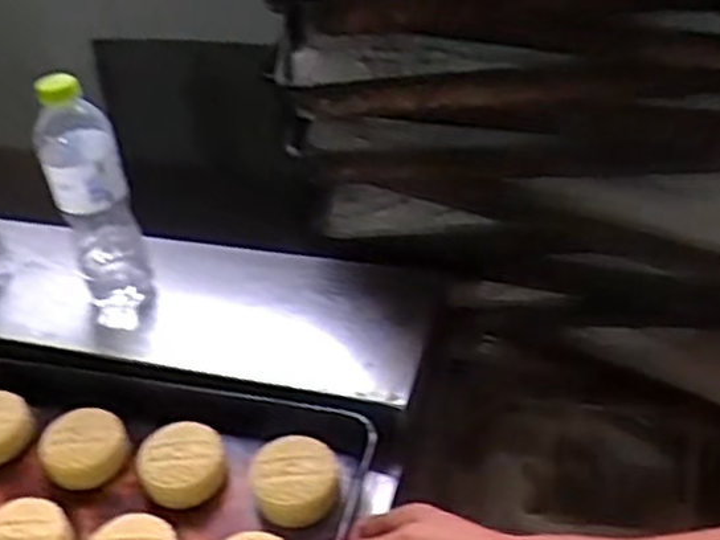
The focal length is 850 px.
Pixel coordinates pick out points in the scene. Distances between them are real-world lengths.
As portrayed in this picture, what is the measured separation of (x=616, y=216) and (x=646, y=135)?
0.09 meters

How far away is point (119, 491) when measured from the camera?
677mm

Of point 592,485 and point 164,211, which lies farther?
point 164,211

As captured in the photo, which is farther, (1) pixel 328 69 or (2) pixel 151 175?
(2) pixel 151 175

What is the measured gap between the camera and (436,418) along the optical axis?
3.807 ft

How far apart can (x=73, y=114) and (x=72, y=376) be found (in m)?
0.23

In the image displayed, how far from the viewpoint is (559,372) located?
99.2cm

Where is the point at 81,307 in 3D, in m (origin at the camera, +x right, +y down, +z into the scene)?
(-0.264, 0.036, 0.797)

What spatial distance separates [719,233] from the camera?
2.890 feet

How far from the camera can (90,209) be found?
27.85 inches

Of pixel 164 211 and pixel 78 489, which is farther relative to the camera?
pixel 164 211

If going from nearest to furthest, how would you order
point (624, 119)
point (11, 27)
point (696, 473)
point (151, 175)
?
1. point (624, 119)
2. point (696, 473)
3. point (11, 27)
4. point (151, 175)

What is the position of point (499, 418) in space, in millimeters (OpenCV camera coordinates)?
(188, 201, 1159)

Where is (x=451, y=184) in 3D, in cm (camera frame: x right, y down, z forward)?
(9.7, -9.1, 91.2)

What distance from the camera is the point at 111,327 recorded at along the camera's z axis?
30.77 inches

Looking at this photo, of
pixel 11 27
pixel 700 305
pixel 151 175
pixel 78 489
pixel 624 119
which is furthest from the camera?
pixel 151 175

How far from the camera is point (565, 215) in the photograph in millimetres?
887

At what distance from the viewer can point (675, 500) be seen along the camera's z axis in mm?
1246

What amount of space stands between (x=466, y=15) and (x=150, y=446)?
46.8 cm

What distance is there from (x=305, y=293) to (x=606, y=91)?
0.35 metres

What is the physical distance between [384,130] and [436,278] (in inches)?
6.67

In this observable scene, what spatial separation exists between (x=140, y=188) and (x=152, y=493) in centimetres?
103.6

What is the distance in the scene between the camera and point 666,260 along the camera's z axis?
914 millimetres
